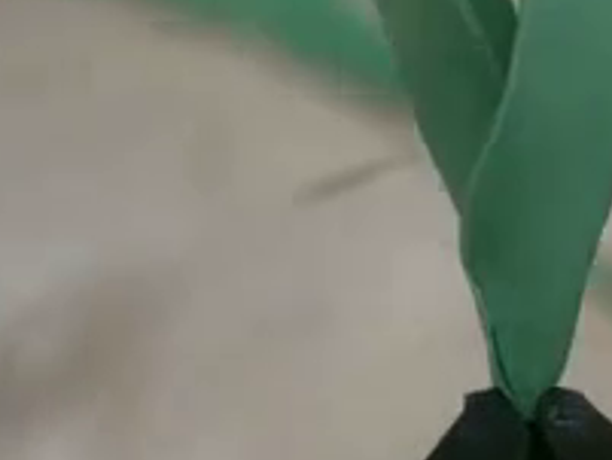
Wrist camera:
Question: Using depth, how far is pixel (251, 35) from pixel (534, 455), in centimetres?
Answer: 18.3 centimetres.

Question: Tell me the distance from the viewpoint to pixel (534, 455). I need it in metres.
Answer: 0.085 metres.

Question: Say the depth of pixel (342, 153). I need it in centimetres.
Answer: 24.1 centimetres.

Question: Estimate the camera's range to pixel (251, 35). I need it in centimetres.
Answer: 25.1 centimetres.

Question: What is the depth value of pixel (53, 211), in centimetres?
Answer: 22.5 centimetres.

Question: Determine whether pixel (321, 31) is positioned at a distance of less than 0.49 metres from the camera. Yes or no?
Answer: Yes.

